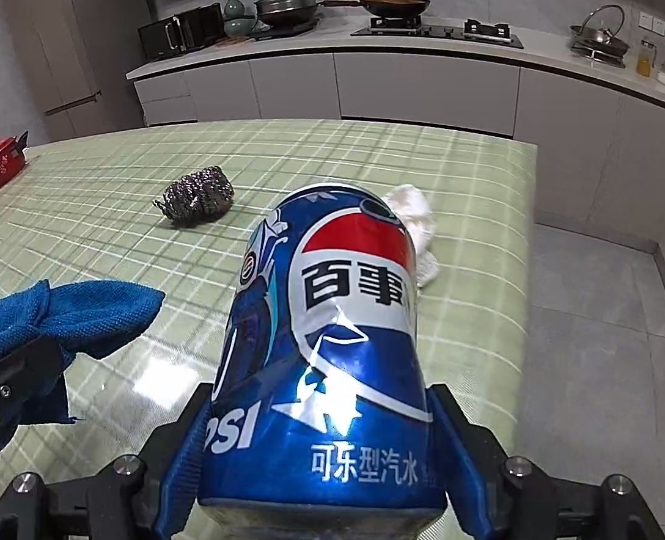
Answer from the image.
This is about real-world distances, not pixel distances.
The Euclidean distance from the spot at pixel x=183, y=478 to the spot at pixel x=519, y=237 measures 30 cm.
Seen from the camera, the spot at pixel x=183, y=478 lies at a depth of 7 cm.
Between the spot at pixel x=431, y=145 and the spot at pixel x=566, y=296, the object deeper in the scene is the spot at pixel x=566, y=296.
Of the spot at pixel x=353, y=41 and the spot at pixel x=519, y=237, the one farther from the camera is the spot at pixel x=353, y=41.
